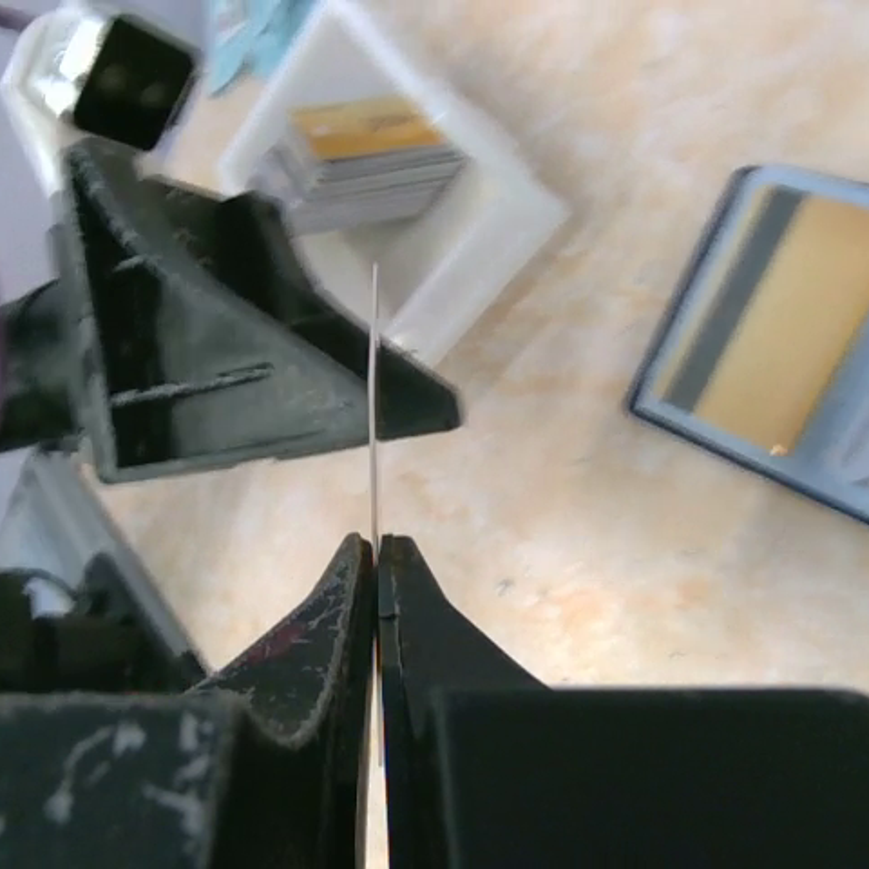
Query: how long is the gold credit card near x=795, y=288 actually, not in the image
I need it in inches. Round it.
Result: 3 inches
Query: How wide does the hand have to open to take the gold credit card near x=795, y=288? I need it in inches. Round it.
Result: 2 inches
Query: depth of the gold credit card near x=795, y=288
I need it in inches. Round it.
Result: 10 inches
